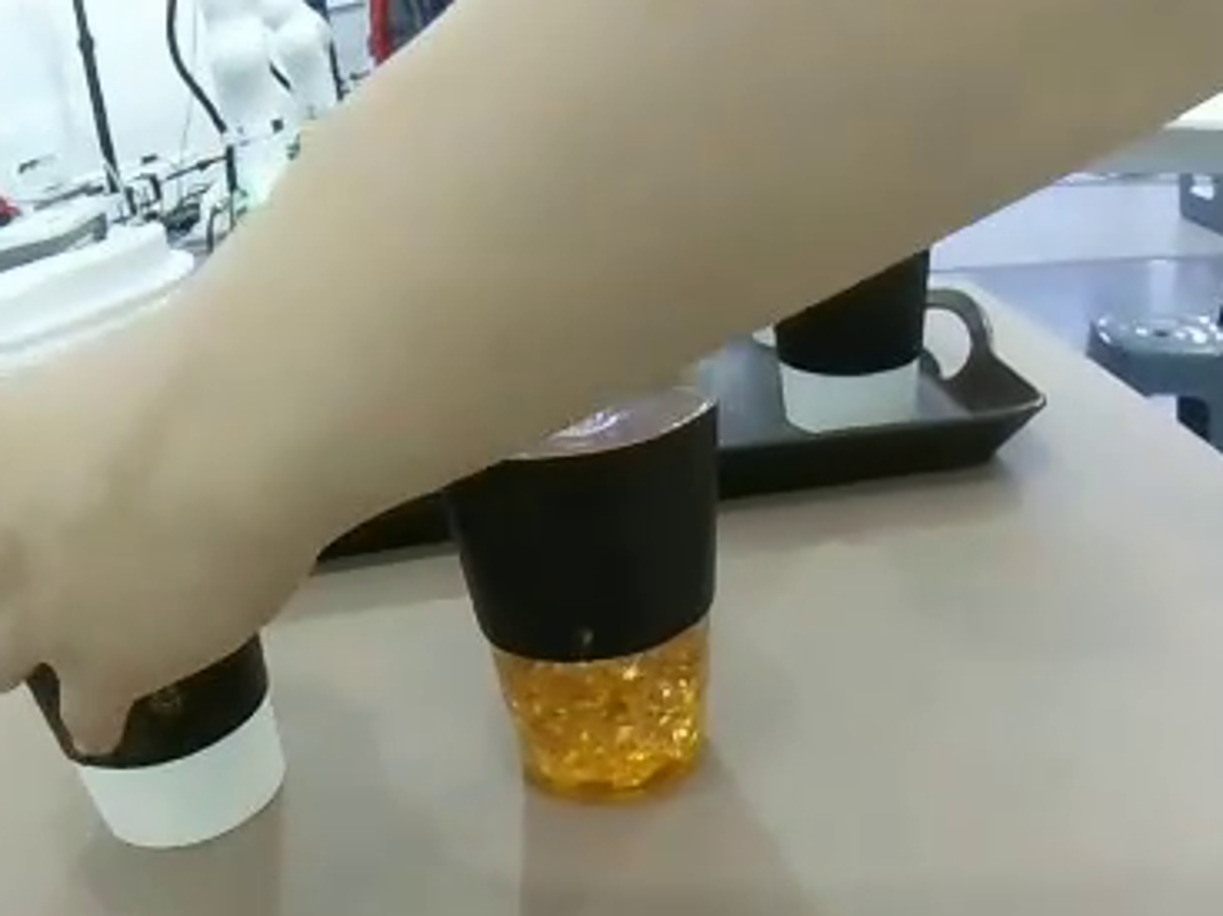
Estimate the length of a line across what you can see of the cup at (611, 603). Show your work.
Actual size ≈ 6.1 cm
Opposite edges: (488, 637), (713, 576)
Size in pixels = √((713 − 488)² + (637 − 576)²) = 233 px
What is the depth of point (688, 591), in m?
0.308
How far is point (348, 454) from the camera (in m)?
0.203
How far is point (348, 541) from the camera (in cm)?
50.1
